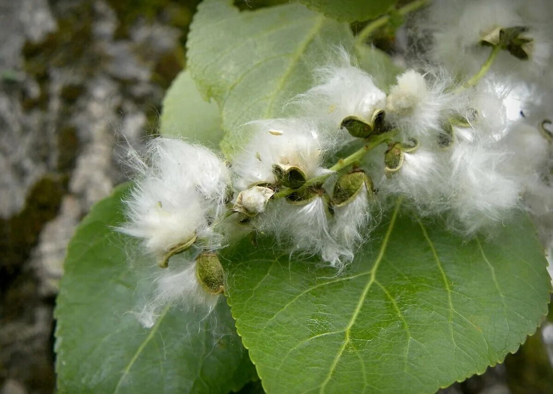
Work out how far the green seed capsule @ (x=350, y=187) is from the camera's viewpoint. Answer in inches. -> 6.1in
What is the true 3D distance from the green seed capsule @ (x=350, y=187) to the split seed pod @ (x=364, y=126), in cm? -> 1.2cm
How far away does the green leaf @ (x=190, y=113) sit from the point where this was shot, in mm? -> 199mm
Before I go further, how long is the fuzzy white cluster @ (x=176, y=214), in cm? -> 3.6cm
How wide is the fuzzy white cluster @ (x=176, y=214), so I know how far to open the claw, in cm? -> 1.9cm
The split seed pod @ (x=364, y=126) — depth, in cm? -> 15.5cm
